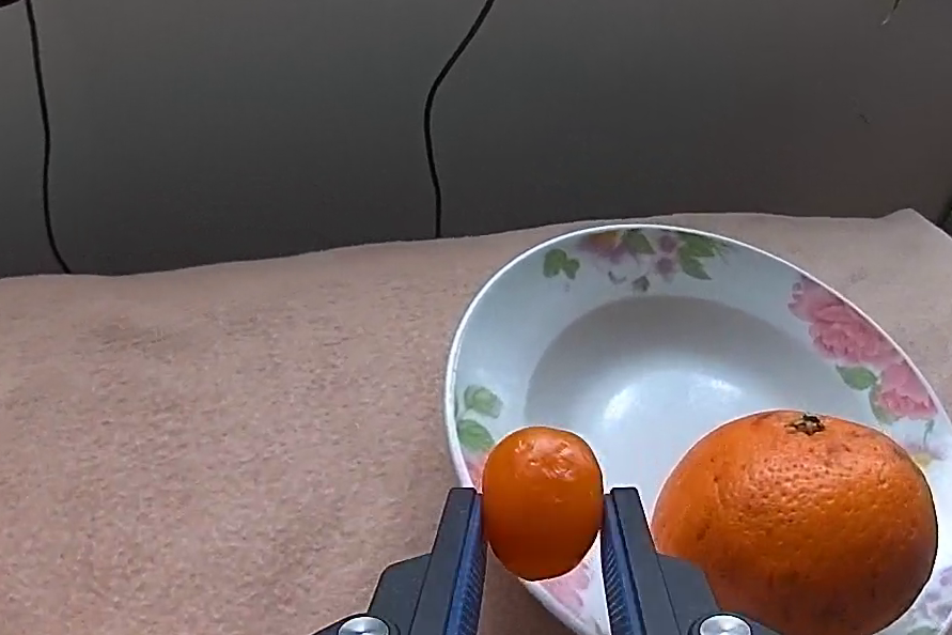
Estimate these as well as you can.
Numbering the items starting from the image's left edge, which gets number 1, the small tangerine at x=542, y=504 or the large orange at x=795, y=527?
the small tangerine
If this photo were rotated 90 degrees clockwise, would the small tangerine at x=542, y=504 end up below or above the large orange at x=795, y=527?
above
